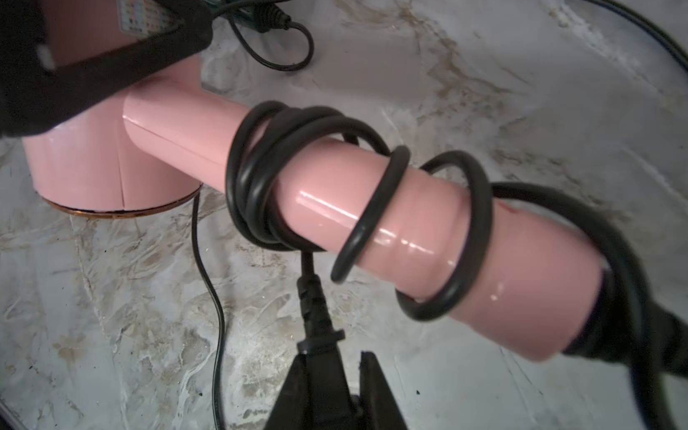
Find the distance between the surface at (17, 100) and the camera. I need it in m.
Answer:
Around 0.071m
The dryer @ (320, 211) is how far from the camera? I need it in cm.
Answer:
Around 8.5cm
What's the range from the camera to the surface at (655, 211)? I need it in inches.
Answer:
Around 6.8in
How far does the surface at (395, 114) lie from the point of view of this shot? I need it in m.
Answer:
Around 0.227m
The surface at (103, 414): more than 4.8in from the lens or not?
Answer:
Yep
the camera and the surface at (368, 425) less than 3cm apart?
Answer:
Nope
